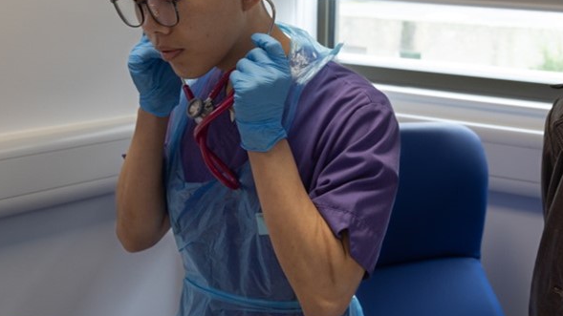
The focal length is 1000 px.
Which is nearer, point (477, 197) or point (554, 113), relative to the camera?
point (554, 113)

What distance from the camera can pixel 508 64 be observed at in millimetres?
2768

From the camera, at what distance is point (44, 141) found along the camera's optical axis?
7.46ft

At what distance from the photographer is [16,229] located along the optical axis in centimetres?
230

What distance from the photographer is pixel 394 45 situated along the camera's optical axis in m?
2.97

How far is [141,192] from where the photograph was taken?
157 cm

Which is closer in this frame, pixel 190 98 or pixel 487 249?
pixel 190 98

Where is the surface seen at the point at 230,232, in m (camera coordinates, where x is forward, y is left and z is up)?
(1.48, 0.08, -0.11)

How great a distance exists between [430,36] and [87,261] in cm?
116

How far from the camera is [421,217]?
2213mm

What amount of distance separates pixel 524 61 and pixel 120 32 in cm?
109

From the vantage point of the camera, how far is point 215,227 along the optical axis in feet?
4.91

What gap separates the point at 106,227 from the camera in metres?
2.55

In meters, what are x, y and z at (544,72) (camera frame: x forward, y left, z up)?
(2.71, -0.71, 0.23)

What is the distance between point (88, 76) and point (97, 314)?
2.01 ft

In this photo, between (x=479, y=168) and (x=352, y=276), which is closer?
(x=352, y=276)

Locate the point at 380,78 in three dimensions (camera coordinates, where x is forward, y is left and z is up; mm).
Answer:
(2944, -292, 233)

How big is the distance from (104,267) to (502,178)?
1037 millimetres

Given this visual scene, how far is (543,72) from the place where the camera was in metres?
2.71

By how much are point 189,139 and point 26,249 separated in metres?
0.93

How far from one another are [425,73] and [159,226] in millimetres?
1425
